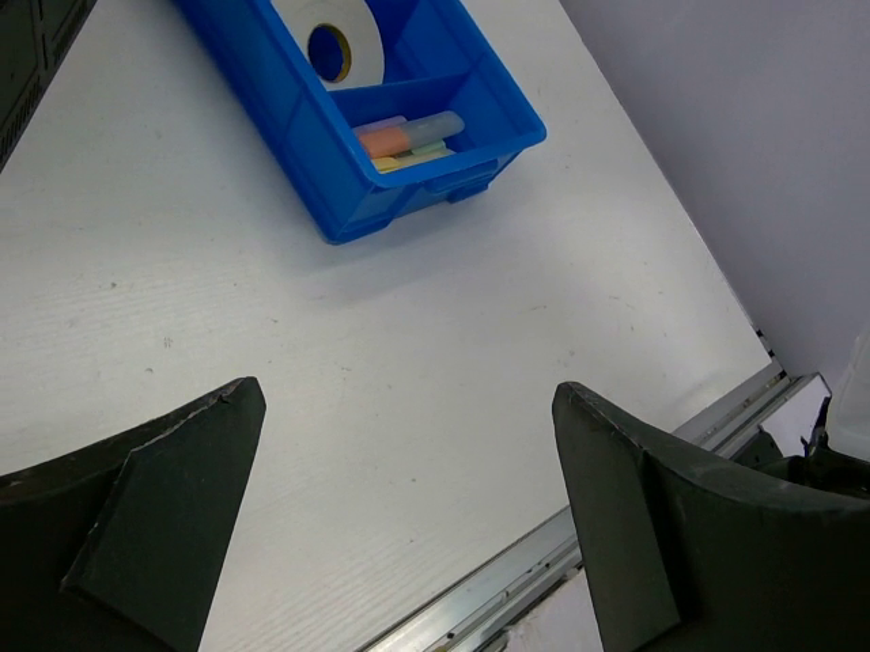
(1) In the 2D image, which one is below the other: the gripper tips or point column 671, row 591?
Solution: point column 671, row 591
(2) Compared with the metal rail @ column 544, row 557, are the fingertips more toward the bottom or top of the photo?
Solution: top
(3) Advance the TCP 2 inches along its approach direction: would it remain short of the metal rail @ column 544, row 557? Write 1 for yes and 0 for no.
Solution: 0
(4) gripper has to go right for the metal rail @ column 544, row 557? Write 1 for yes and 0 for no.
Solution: 1
